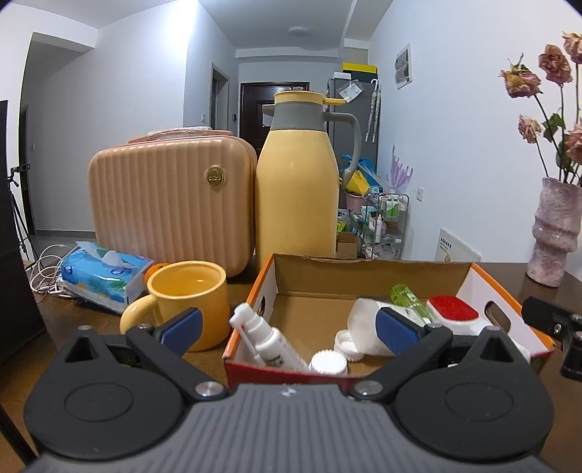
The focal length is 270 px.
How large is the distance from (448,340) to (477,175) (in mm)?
1284

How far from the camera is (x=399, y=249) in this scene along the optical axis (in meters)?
2.02

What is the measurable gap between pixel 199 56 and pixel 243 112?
189.7 cm

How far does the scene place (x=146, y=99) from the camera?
219.6 cm

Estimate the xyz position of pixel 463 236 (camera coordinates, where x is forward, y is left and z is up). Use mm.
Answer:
(1152, -860, 32)

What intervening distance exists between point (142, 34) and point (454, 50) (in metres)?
2.90

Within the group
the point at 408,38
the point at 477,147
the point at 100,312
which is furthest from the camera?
the point at 408,38

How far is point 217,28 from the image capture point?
2.66m

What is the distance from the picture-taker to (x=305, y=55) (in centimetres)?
363.0

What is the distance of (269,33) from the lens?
303.7 cm

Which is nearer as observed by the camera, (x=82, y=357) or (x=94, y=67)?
(x=82, y=357)

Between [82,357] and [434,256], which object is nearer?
[82,357]

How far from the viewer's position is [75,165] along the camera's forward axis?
2.42 m

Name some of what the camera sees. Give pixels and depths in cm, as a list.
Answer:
- tall yellow thermos jug (297,189): 39.1 cm
- green bottle (406,297): 35.0 cm
- blue tissue pack (106,277): 31.3 cm
- white plastic container (367,328): 26.3 cm
- red-topped brush (455,313): 26.8 cm
- white spray bottle (271,340): 22.3 cm

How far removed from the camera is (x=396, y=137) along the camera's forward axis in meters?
2.12

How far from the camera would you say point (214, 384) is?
0.06m

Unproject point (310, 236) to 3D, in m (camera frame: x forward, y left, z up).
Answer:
(0.417, -0.032, 0.009)

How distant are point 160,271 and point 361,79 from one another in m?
3.05
